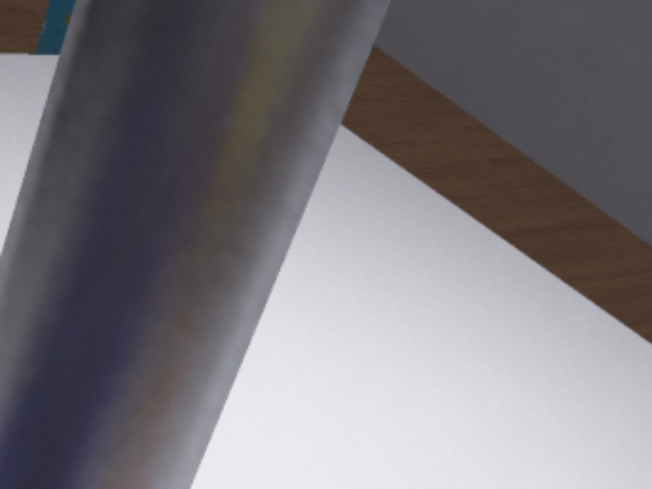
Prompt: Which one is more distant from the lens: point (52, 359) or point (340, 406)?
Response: point (340, 406)

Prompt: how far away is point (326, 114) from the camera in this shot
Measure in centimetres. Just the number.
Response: 31.5

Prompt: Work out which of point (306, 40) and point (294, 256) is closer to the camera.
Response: point (306, 40)

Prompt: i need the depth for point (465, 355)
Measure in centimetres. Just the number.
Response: 108.5

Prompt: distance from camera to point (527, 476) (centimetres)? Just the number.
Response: 96.3

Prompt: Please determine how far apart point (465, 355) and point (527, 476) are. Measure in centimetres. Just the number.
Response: 14.2

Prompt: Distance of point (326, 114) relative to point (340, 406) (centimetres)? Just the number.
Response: 65.6

